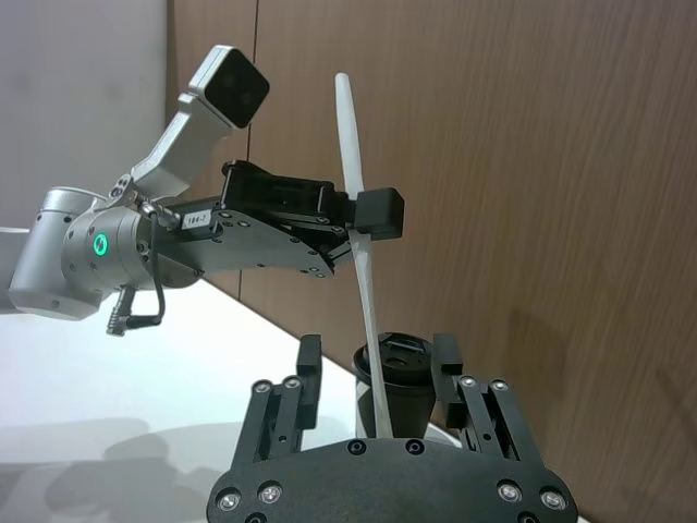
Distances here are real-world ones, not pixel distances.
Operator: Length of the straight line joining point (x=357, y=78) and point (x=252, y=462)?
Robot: It comes to 48.4 centimeters.
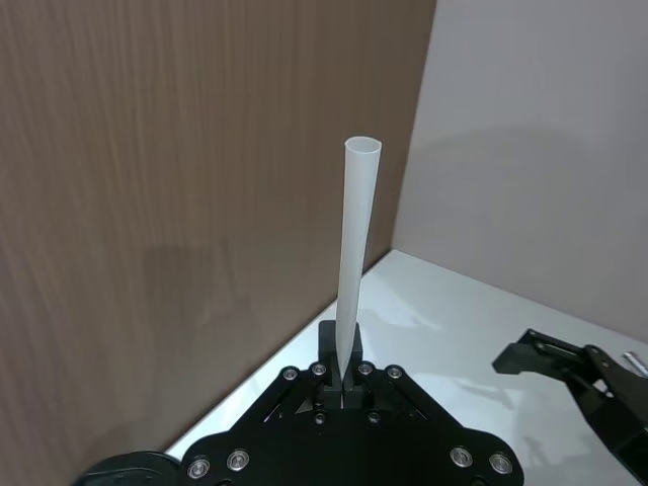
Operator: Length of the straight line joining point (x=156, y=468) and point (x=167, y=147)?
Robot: It comes to 21.0 centimeters.
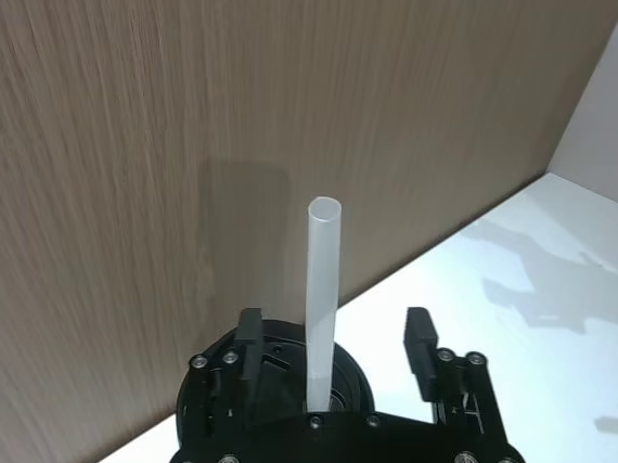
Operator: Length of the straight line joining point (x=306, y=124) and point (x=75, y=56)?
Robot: It comes to 11.9 centimeters.
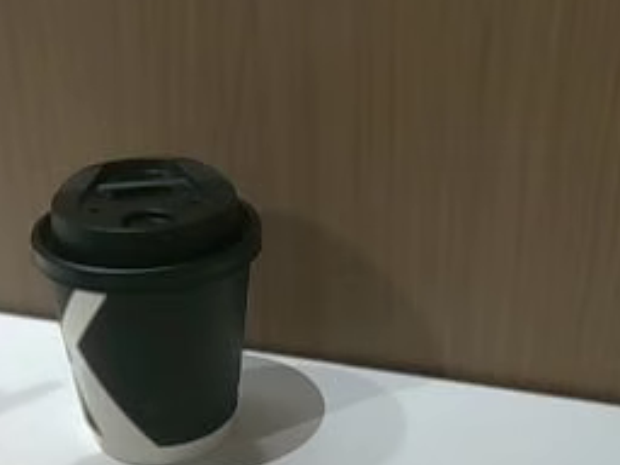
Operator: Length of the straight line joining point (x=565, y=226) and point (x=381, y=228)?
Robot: It comes to 7.9 centimeters.
